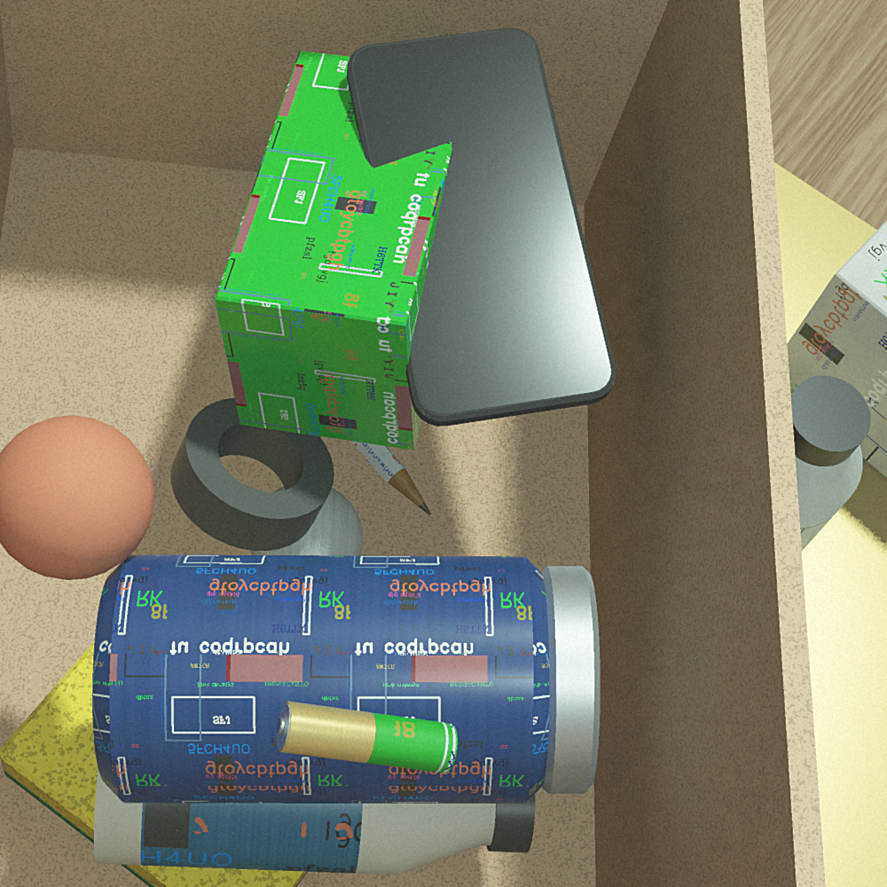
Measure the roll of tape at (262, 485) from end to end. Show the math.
Physical size ≈ 5.4 cm
Opposite edges: (179, 448), (319, 511)
Apparent size = √((319 − 179)² + (511 − 448)²) = 154 px
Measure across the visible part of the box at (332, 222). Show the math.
Physical size ≈ 12.4 cm
Opposite edges: (309, 434), (348, 87)
Apparent size = √((348 − 309)² + (434 − 87)²) = 349 px
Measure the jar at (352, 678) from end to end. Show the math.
Physical size ≈ 14.8 cm
Opposite edges: (92, 678), (600, 678)
Apparent size = 600 − 92 = 508 px
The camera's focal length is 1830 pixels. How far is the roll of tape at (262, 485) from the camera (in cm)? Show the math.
Depth = focal length × physical size / apparent size = 1830 × 5.4 / 154 = 64.2 cm
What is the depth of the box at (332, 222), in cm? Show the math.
Depth = focal length × physical size / apparent size = 1830 × 12.4 / 349 = 65.0 cm
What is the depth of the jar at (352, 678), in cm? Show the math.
Depth = focal length × physical size / apparent size = 1830 × 14.8 / 508 = 53.3 cm
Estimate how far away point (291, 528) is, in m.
0.644
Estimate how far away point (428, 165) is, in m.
0.629
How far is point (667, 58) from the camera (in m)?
0.667
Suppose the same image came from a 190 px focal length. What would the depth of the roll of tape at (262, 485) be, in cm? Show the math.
Depth = focal length × physical size / apparent size = 190 × 5.4 / 154 = 6.7 cm
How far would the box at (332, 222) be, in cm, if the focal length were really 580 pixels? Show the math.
Depth = focal length × physical size / apparent size = 580 × 12.4 / 349 = 20.6 cm
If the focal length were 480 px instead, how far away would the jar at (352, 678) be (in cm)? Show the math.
Depth = focal length × physical size / apparent size = 480 × 14.8 / 508 = 14.0 cm
